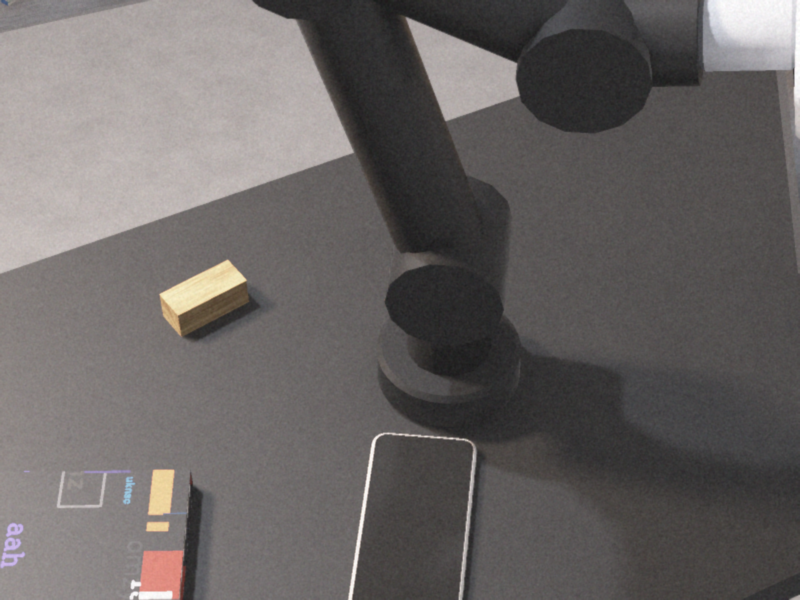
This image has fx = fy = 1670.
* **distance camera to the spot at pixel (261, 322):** 1.30 meters
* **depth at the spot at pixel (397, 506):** 1.17 meters
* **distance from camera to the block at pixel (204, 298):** 1.28 meters
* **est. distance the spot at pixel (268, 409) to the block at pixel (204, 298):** 0.11 meters
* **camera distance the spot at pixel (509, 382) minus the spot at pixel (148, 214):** -1.45 meters
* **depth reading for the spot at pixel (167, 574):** 1.12 meters
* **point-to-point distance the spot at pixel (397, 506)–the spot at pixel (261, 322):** 0.21 meters
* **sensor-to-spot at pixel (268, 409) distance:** 1.24 meters
